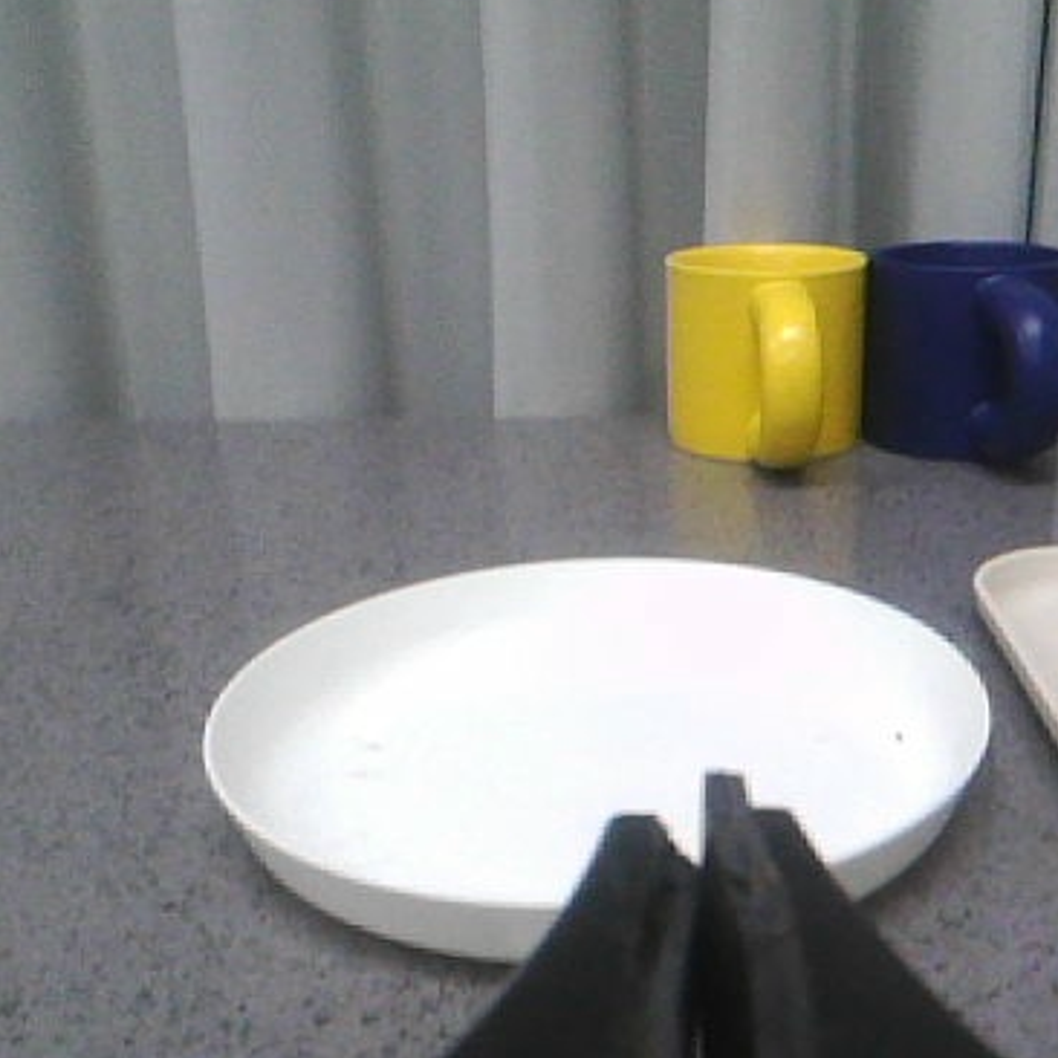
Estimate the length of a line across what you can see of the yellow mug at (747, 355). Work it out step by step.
Real size ~ 8.1 cm
Endpoints: (669, 355), (859, 355)
Size in the image = 859 - 669 = 190 px
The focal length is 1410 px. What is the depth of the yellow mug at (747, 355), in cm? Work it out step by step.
Depth = focal length * real size / size in the image = 1410 * 8.1 / 190 = 60.1 cm
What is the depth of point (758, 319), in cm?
56.3
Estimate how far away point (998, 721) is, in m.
0.37
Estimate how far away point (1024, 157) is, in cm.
65.3
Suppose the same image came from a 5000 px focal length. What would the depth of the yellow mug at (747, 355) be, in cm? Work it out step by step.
Depth = focal length * real size / size in the image = 5000 * 8.1 / 190 = 213.2 cm
